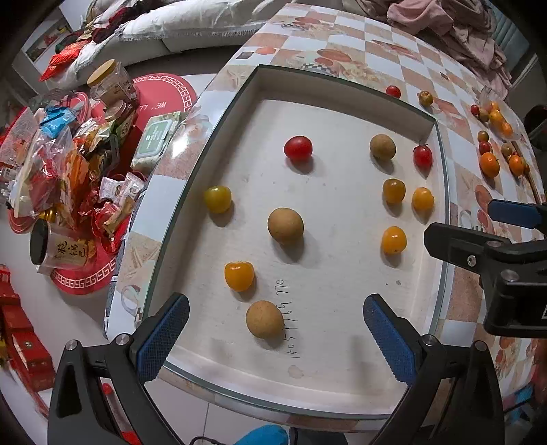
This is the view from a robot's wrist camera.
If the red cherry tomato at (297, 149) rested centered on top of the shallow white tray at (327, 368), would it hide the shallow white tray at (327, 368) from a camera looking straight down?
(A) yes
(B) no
(B) no

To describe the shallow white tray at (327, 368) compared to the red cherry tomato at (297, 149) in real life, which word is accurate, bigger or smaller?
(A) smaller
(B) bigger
(B) bigger

